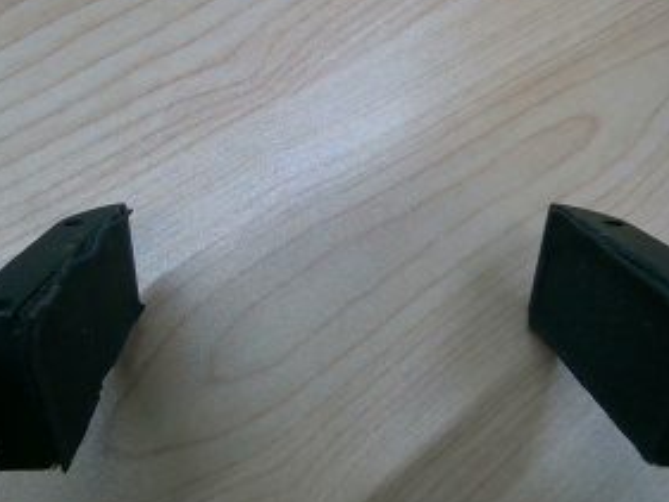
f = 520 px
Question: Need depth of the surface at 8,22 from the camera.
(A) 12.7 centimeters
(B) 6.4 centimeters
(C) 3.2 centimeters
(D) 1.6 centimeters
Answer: A

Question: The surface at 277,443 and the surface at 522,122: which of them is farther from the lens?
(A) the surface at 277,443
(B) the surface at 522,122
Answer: B

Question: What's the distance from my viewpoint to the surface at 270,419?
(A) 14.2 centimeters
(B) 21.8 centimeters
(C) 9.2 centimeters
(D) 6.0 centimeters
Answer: C

